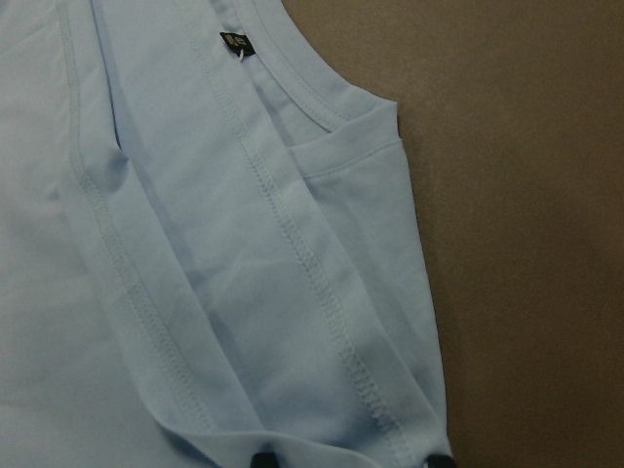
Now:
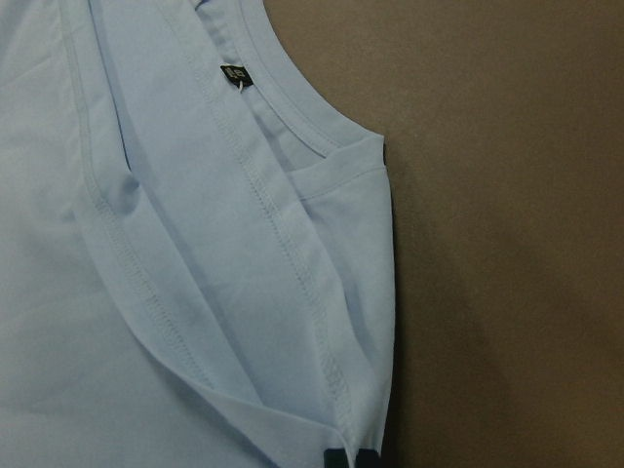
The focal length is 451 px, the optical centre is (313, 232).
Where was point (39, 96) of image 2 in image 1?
[30, 68]
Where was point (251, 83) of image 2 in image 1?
[252, 52]
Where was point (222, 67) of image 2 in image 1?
[222, 34]
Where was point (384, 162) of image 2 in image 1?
[399, 134]
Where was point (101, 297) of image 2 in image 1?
[85, 282]
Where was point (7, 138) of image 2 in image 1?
out of view
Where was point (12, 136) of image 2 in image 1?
[0, 109]
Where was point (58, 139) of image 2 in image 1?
[47, 113]
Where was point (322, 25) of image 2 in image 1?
out of view
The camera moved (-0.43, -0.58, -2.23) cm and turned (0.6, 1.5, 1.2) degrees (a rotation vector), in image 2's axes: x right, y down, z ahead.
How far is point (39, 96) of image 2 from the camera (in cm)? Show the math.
Same point in image 1: (30, 68)
Lens distortion: small
With the camera's turn undone = (30, 68) rotated by (-0.6, -1.5, -1.2) degrees = (11, 77)
Shift in x = 11 - 39 = -28 px
Pixels from centre = 11 - 313 = -302 px
Depth = (focal length * move right - pixels from centre * move ahead) / shift = (451 * (-0.43) - (-302) * (-2.23)) / (-28) = (-193.93 - 673.46) / (-28) = -867.39 / (-28) = 31.0 cm
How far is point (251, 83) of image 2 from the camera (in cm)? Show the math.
Same point in image 1: (252, 52)
Lens distortion: small
With the camera's turn undone = (252, 52) rotated by (-0.6, -1.5, -1.2) degrees = (236, 58)
Shift in y = 58 - 83 = -25 px
Pixels from centre = 58 - 232 = -174 px
Depth = (focal length * move down - pixels from centre * move ahead) / shift = (451 * (-0.58) - (-174) * (-2.23)) / (-25) = (-261.58 - 388.02) / (-25) = -649.6 / (-25) = 26.0 cm
